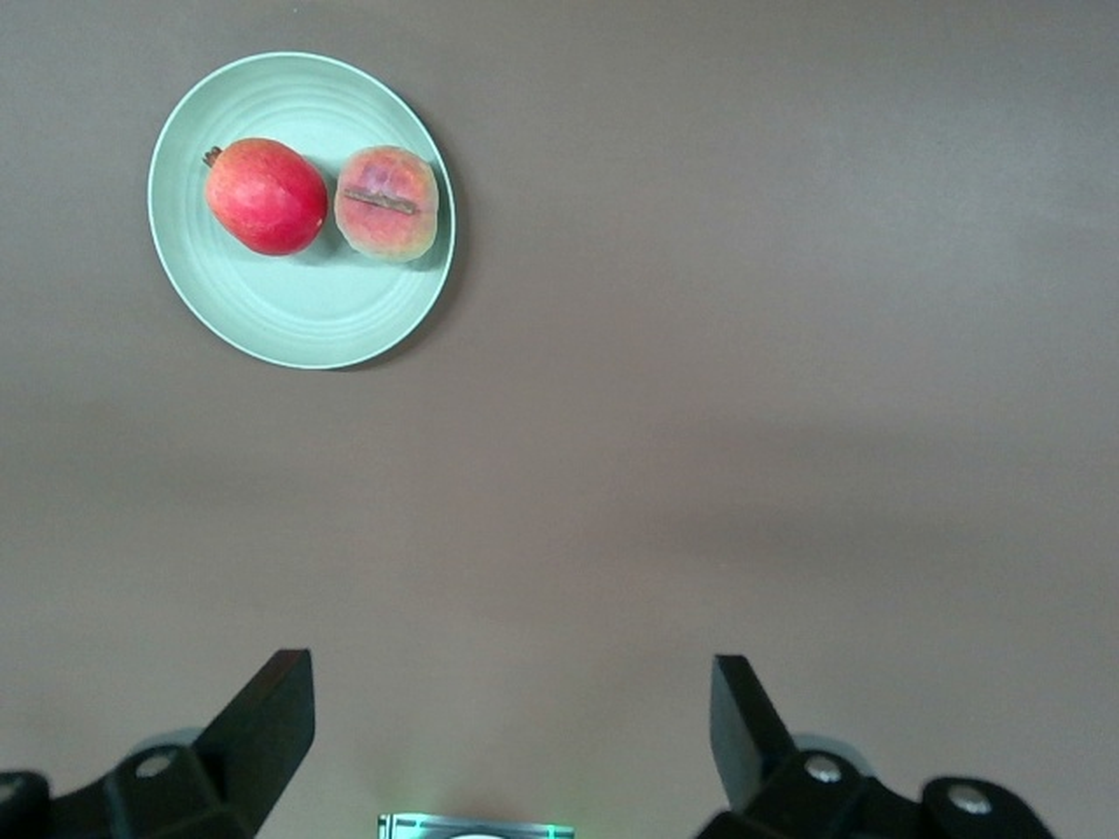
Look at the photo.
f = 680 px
If both sat the same distance from one lamp, which of the fruit at pixel (266, 193) or the pale green round plate at pixel (320, 306) would cast the larger shadow? Return JSON.
=> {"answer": "the pale green round plate"}
Which would need a bigger patch of clear table to be put down, the pale green round plate at pixel (320, 306) or the fruit at pixel (266, 193)? Return JSON.
=> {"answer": "the pale green round plate"}
Nudging the fruit at pixel (266, 193) so it sits further from the image's vertical centre line means moving it which way, left or right? Return JSON.
=> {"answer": "left"}
